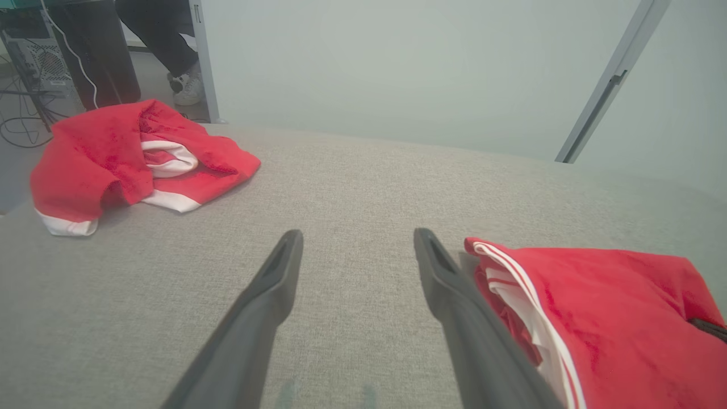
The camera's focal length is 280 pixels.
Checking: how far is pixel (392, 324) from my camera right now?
About 0.198 m.
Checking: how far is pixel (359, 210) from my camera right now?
About 0.285 m.
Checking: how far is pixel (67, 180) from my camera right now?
About 0.215 m.
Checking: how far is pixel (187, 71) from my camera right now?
About 1.550 m.
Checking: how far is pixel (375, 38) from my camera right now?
About 0.635 m.
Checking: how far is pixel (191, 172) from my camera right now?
About 0.297 m.
